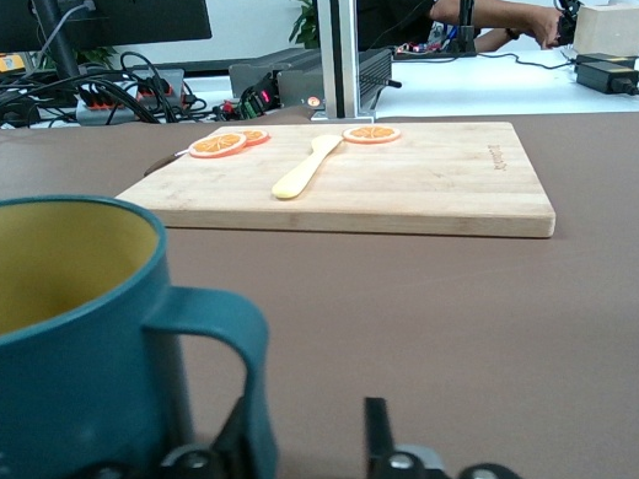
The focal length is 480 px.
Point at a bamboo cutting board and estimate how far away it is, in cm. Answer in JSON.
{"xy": [461, 179], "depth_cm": 36.6}
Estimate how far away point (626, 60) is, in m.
0.77
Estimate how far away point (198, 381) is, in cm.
21.5
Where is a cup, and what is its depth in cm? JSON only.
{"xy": [108, 386], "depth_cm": 10.3}
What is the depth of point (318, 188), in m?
0.37
